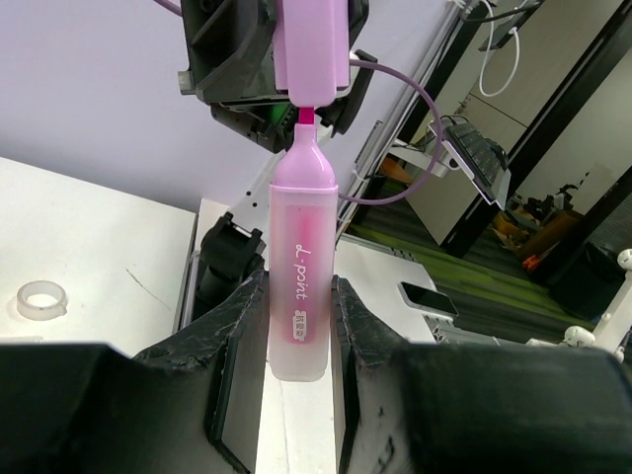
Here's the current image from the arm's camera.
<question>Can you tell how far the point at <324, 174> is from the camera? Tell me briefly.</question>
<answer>The distance from the camera to the point at <324, 174> is 0.128 m.</answer>
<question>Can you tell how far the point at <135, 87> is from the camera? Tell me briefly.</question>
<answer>The distance from the camera to the point at <135, 87> is 0.682 m.</answer>
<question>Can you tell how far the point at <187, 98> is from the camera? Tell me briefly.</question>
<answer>The distance from the camera to the point at <187, 98> is 0.707 m.</answer>
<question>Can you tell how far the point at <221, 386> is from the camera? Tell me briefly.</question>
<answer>The distance from the camera to the point at <221, 386> is 0.071 m.</answer>
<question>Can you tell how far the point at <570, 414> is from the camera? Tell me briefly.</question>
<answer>The distance from the camera to the point at <570, 414> is 0.030 m.</answer>
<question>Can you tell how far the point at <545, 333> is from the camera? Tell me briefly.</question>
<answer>The distance from the camera to the point at <545, 333> is 3.158 m.</answer>
